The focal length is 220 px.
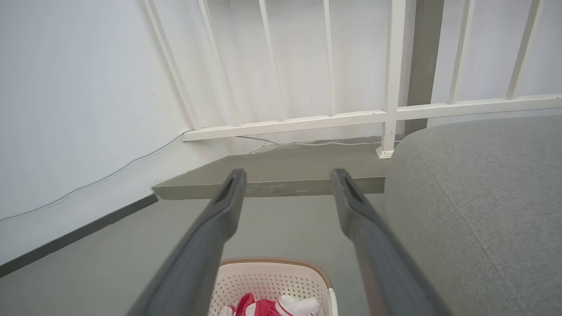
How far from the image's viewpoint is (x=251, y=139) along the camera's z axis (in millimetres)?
1129

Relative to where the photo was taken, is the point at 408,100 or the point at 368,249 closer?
the point at 368,249

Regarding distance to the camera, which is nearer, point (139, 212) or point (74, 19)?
point (74, 19)

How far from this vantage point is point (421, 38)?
802mm

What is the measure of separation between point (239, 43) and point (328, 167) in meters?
0.654

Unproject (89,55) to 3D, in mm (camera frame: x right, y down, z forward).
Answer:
(-640, -337, 686)

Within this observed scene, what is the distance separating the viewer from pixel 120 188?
0.874 m

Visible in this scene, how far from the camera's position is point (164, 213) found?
896 millimetres

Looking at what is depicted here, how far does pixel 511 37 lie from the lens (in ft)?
2.181

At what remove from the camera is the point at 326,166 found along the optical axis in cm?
84.9

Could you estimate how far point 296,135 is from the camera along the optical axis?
1.094m

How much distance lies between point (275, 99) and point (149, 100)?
532 mm

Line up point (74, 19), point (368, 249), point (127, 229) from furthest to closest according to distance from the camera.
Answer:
point (127, 229) > point (74, 19) > point (368, 249)

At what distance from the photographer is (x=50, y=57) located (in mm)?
630

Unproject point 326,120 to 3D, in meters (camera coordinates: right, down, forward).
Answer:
(0.167, -0.134, 0.801)

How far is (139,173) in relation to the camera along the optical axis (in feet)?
2.948

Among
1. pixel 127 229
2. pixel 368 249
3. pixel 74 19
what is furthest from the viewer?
pixel 127 229

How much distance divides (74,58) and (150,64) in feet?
0.740

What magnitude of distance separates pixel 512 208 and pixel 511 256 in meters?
0.065

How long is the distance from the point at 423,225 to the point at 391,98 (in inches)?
21.31

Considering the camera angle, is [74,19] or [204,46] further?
[204,46]

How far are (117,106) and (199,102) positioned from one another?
0.983 ft

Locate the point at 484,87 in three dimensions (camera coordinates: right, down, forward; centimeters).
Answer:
(73.6, -24.7, 75.2)
